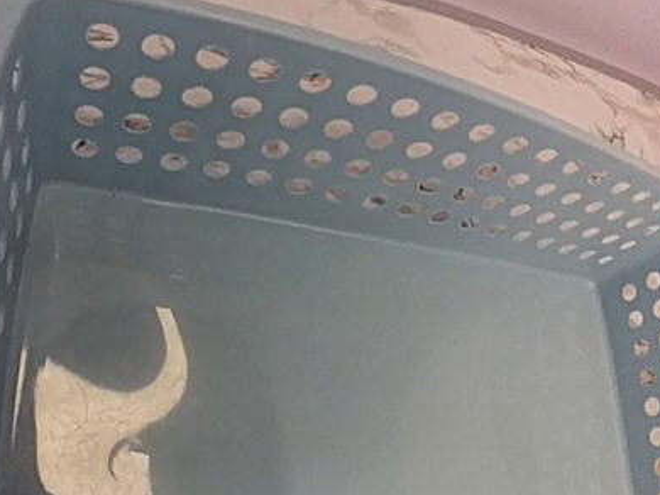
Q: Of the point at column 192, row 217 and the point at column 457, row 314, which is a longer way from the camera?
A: the point at column 457, row 314
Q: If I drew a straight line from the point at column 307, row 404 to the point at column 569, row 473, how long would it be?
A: 12.6 cm
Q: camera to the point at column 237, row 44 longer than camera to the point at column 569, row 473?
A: nope
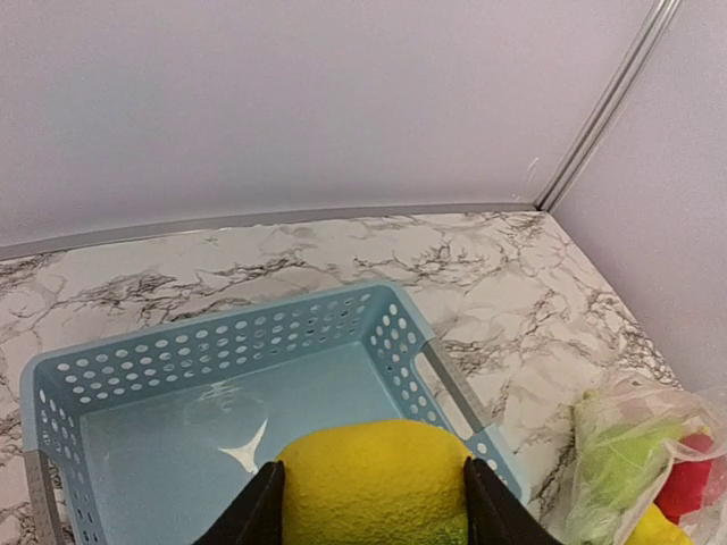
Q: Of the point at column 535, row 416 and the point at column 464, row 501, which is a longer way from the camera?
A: the point at column 535, row 416
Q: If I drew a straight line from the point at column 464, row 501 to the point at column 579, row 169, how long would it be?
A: 76.6 cm
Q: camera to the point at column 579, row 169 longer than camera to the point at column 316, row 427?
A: yep
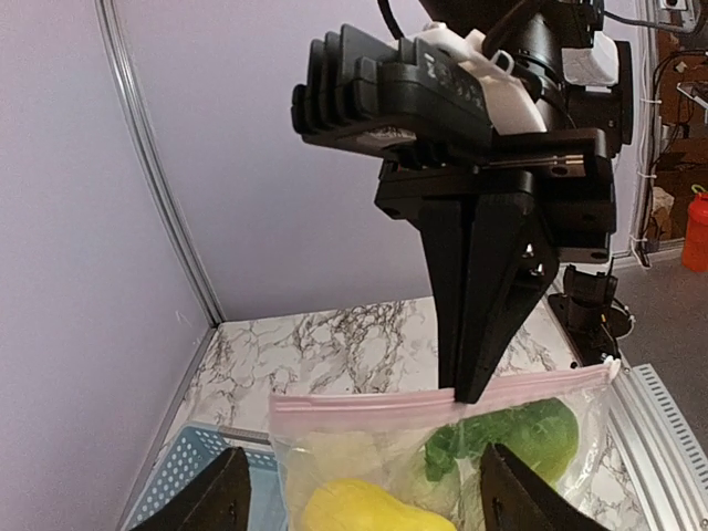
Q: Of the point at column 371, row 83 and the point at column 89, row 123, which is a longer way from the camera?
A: the point at column 89, row 123
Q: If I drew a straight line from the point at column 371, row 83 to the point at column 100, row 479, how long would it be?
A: 63.8 cm
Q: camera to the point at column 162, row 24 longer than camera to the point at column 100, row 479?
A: yep
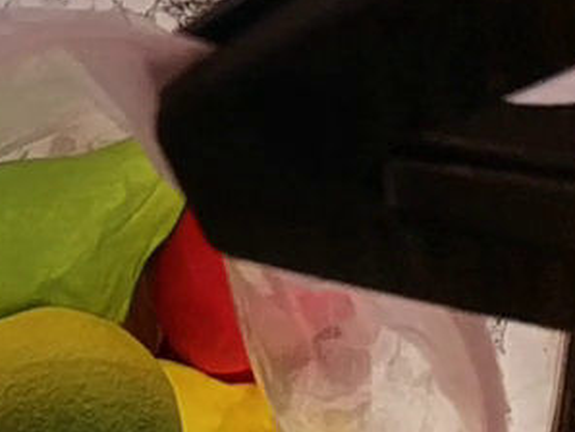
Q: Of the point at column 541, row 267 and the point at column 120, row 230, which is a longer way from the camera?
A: the point at column 120, row 230
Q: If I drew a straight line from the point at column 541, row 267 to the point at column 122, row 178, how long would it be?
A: 14.2 cm
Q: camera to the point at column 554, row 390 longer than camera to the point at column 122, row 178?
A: yep
